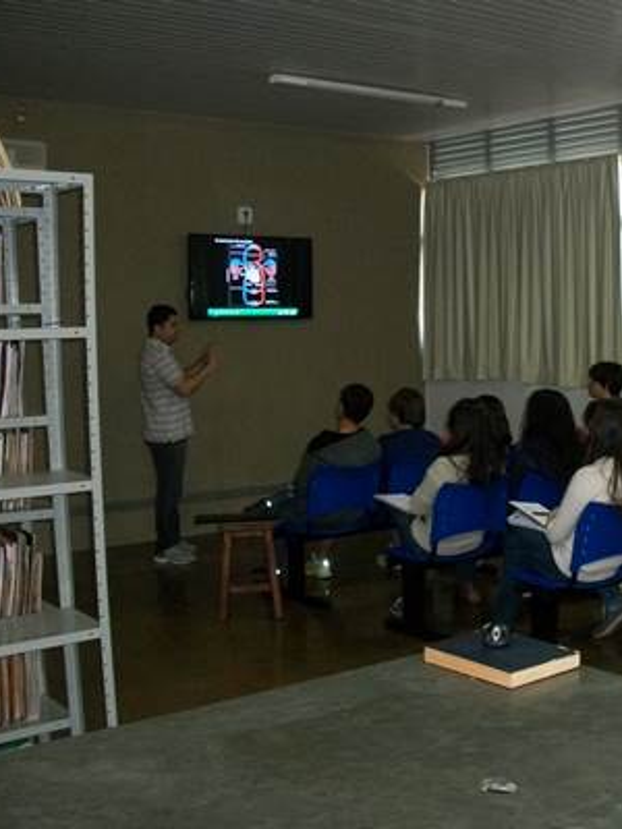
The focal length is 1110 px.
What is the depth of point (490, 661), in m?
2.094
